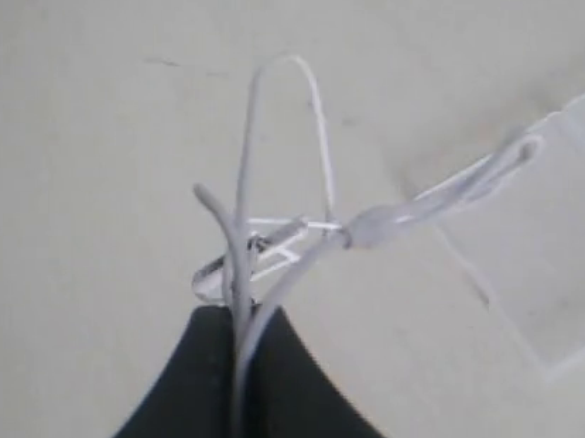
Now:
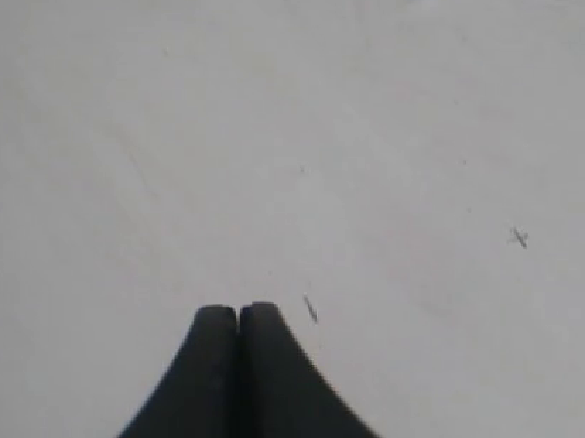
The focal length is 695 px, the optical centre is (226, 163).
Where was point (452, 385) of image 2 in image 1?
out of view
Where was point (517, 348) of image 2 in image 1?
out of view
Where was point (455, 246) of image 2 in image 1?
out of view
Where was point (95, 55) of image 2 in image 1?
hidden
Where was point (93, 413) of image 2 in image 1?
out of view
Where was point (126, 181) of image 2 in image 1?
out of view
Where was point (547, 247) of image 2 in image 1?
out of view
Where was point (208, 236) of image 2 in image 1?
out of view
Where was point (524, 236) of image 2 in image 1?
out of view
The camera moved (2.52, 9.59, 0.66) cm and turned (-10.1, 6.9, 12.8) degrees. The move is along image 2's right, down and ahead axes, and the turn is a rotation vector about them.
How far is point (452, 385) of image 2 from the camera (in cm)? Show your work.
Same point in image 1: out of view, so can't triangulate
Depth by eye: about 33.5 cm
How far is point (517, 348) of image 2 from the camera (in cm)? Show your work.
Same point in image 1: out of view, so can't triangulate
Depth by eye: about 33.0 cm
